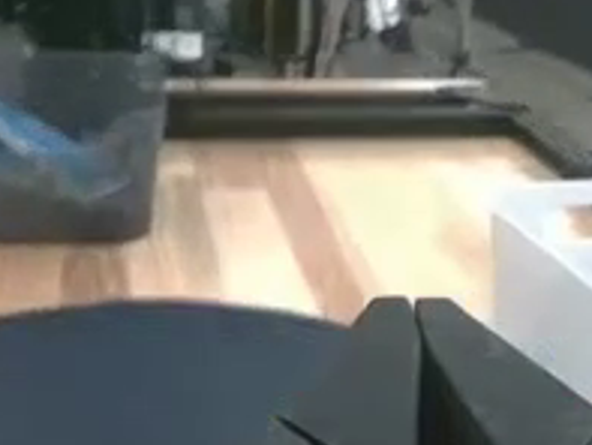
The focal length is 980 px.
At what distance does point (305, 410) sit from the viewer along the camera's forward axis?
0.256 ft

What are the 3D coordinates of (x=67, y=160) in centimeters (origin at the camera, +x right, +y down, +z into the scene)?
(-13.0, -3.6, 56.0)

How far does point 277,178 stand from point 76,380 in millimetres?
285

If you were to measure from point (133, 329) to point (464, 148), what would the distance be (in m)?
0.383

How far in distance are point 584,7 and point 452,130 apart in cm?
374.7

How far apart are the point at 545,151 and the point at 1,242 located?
1.356 ft

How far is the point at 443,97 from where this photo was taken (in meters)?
0.859

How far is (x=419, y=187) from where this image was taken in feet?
2.270

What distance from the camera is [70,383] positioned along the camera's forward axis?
1.425 feet

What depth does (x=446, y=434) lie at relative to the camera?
8.4cm

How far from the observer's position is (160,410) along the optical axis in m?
0.421

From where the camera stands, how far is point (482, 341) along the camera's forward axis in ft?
0.309

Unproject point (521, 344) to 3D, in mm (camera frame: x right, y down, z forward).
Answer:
(100, 53, 433)

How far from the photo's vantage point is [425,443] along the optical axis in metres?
0.088

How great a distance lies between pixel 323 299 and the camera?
0.527 meters

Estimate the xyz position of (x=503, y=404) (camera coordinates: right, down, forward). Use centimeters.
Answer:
(1.7, 1.4, 7.8)
